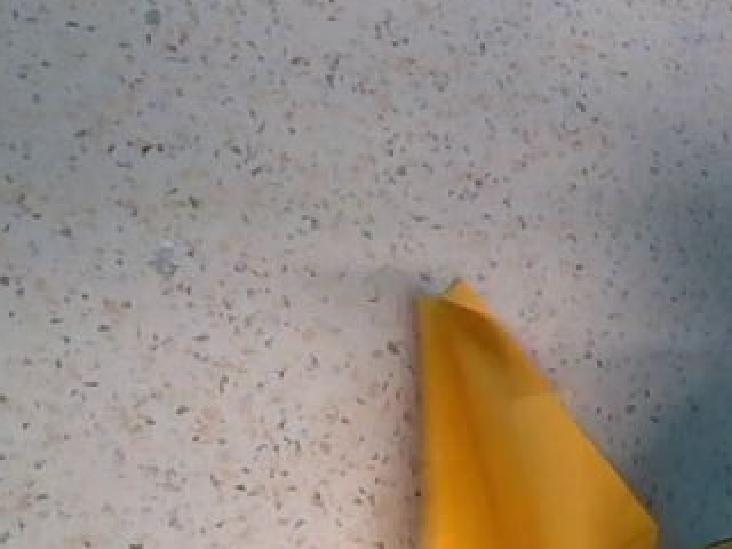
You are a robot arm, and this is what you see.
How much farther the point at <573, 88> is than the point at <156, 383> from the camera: 86 millimetres.
